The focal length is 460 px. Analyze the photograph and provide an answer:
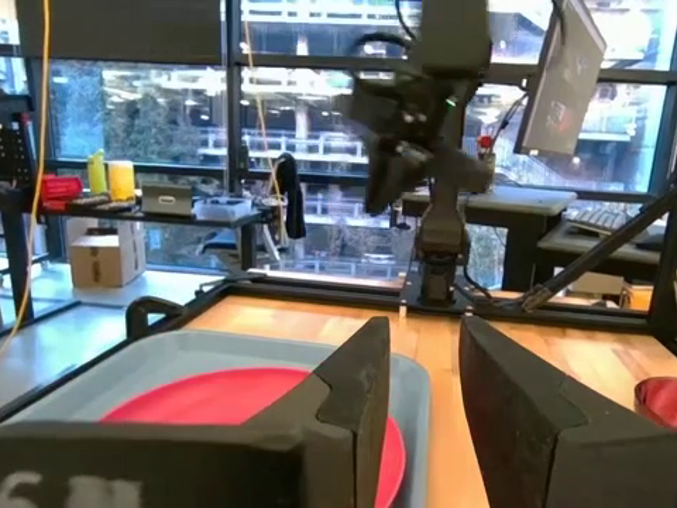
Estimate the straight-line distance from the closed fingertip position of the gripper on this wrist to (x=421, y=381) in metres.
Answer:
0.414

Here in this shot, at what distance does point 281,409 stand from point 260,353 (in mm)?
533

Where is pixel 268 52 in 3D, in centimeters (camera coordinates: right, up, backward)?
(-46.1, 135.1, -312.9)

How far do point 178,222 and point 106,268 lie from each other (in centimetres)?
159.5

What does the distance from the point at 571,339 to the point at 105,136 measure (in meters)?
3.537

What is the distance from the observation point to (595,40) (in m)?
1.174

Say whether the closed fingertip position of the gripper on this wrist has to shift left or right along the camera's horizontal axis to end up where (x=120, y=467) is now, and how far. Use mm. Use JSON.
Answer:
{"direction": "left", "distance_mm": 37}

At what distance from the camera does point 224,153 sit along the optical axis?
3326 mm

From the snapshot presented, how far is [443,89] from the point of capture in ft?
1.342

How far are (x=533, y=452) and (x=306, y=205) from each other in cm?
327.7

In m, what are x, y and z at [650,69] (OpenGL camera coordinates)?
(1.953, 1.154, -2.674)

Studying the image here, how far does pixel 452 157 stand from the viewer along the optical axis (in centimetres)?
42.6

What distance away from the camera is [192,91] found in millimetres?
3264

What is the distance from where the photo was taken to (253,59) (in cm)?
313.9

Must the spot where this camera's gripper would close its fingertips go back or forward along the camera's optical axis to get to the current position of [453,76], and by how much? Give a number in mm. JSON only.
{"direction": "forward", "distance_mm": 257}

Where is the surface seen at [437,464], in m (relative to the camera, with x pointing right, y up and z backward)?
(0.088, -0.185, -0.392)

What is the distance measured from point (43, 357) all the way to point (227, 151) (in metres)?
1.700

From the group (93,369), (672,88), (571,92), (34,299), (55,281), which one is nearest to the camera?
(93,369)

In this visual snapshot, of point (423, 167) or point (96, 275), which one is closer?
point (423, 167)

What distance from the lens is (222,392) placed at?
45.5 cm

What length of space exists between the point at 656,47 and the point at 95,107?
12.308 feet

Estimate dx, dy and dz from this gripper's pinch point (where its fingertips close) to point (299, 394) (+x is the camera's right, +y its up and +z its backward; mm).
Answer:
(-26, 0, 40)

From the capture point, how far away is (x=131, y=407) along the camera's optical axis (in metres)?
0.405

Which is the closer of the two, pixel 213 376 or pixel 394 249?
pixel 213 376

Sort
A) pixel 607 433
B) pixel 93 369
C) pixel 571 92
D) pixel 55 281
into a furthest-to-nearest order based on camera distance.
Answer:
pixel 55 281
pixel 571 92
pixel 93 369
pixel 607 433

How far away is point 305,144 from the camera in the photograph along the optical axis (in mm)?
3228

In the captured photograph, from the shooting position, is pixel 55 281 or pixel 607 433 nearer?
pixel 607 433
